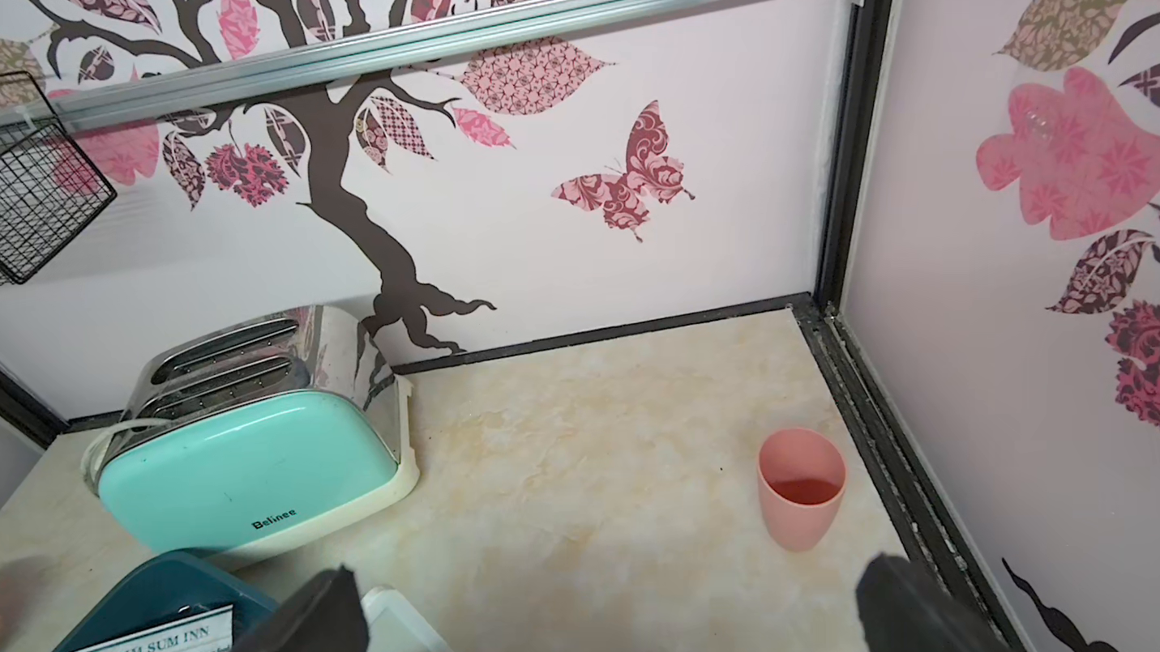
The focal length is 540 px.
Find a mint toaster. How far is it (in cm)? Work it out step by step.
Position in the image: (255, 448)
Endpoints: (210, 334), (290, 548)
Size in the image = √((290 − 210)² + (548 − 334)²) = 228 px
Physical size ≈ 23.9 cm
Depth = focal length × physical size ÷ size in the image = 540 × 23.9 ÷ 228 = 56.6 cm
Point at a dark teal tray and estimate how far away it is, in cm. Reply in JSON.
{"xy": [174, 585], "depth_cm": 57.2}
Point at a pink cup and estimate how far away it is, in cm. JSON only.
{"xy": [802, 471], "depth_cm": 53.1}
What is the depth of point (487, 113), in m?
0.639
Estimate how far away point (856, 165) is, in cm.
66.4
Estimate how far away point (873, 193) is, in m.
0.655
